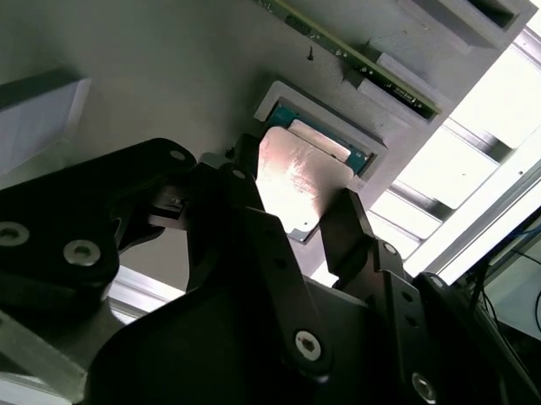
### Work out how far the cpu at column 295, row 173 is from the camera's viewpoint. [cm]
14.8 centimetres

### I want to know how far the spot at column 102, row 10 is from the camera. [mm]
132 millimetres

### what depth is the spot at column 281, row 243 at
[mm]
90 millimetres

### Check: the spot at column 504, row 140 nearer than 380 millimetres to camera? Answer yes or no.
yes

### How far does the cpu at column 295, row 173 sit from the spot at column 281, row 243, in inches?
2.5 inches

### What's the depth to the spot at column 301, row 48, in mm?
137 millimetres

